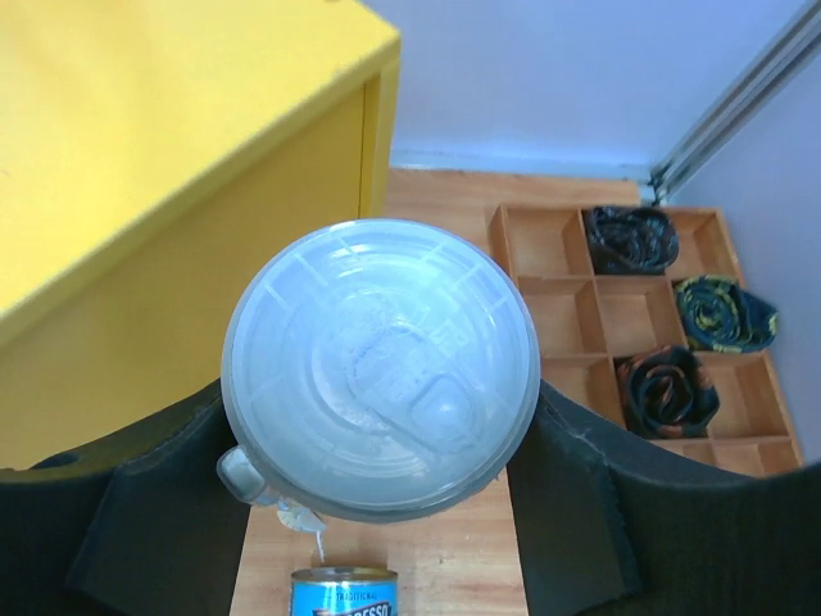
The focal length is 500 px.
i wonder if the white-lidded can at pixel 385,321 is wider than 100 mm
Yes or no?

no

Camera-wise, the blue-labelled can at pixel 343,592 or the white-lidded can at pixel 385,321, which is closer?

Going with the white-lidded can.

